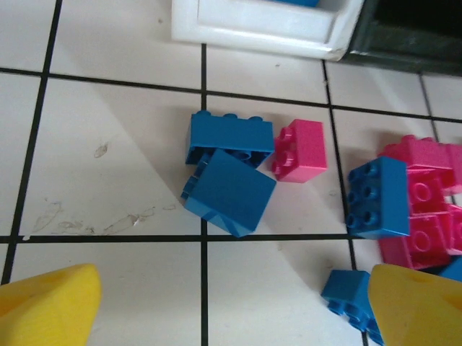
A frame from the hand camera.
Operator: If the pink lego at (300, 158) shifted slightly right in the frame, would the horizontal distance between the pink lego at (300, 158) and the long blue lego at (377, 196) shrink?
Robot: yes
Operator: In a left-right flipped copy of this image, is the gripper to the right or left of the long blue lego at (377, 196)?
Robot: right
